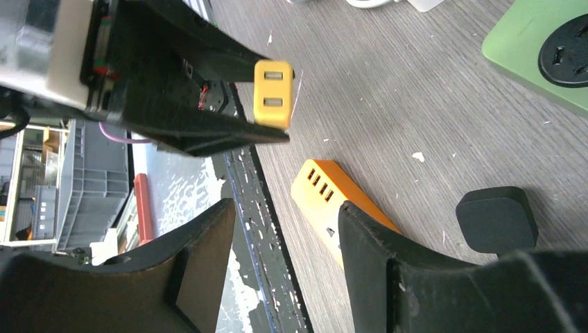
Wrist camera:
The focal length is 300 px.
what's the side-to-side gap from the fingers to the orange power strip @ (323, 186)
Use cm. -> Right: 3.4 cm
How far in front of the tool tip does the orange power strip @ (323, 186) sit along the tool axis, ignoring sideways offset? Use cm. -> About 8.5 cm
